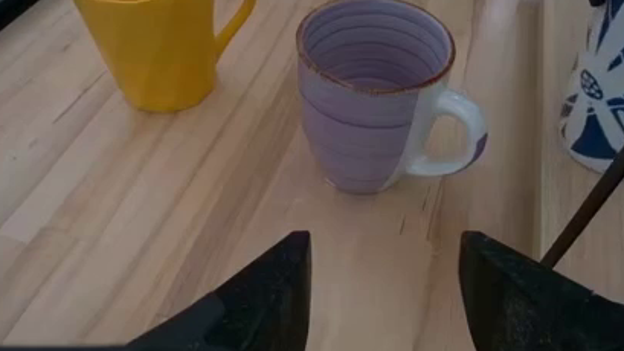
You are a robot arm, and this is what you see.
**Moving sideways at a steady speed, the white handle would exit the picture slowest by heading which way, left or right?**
Left.

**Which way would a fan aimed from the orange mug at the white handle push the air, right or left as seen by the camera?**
Right.

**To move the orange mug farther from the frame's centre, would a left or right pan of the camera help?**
Right.

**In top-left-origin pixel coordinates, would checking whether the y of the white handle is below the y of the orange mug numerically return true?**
No.

